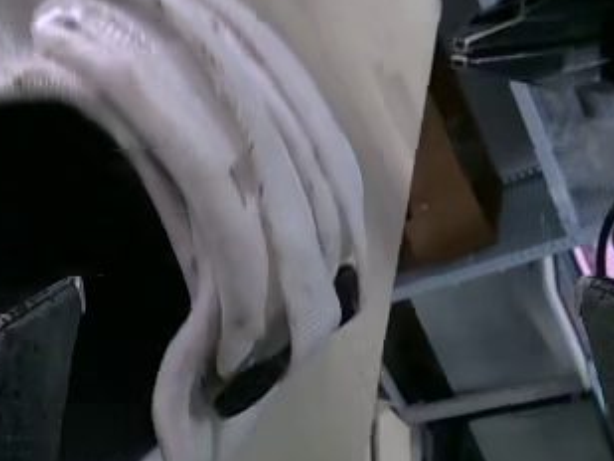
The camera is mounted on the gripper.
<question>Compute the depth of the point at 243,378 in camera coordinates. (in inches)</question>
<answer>4.6 in.</answer>
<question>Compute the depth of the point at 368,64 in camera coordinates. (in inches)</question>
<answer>18.2 in.</answer>
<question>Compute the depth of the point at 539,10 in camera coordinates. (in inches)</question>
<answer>9.4 in.</answer>
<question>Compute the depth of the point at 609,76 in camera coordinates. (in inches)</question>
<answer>10.4 in.</answer>
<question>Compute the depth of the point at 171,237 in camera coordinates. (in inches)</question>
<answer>4.4 in.</answer>
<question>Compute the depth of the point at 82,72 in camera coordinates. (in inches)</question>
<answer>4.4 in.</answer>
